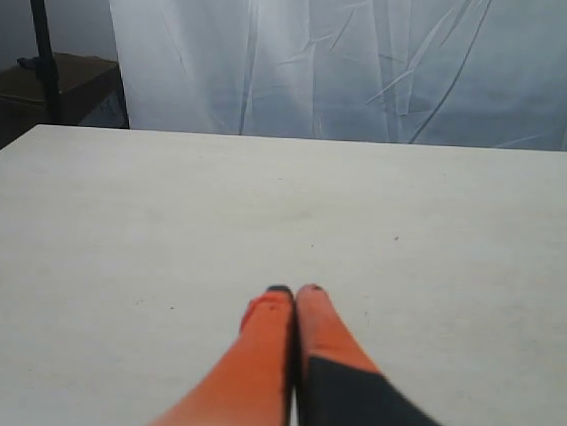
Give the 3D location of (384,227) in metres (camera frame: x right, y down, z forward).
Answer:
(0.103, 0.015, 0.504)

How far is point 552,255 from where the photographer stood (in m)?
0.47

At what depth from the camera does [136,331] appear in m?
0.39

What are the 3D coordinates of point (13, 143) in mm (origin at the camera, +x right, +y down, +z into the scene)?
(-360, -93, 672)

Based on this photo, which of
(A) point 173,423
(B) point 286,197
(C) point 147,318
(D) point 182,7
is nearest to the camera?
(A) point 173,423

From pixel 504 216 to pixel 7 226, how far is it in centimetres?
50.8

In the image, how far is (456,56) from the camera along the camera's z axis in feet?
2.47

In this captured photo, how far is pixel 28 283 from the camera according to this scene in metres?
0.43

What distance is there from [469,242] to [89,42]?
31.52 inches

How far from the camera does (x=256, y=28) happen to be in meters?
0.76

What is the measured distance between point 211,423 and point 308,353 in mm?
27

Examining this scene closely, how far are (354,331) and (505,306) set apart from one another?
0.13m

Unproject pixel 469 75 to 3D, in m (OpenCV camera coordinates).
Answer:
(0.290, -0.215, 0.765)

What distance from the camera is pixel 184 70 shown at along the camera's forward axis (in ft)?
2.59

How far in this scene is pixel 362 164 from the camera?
0.63 metres

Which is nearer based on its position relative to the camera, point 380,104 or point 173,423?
point 173,423

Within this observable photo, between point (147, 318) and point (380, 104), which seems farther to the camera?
point (380, 104)

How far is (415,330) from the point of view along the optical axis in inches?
15.17

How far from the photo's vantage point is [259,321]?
0.315ft

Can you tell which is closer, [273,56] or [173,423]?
[173,423]

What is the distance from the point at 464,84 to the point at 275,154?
1.129 feet

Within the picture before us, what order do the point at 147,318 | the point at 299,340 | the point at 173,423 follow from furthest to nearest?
the point at 147,318
the point at 299,340
the point at 173,423

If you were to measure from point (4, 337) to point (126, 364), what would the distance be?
10.0cm
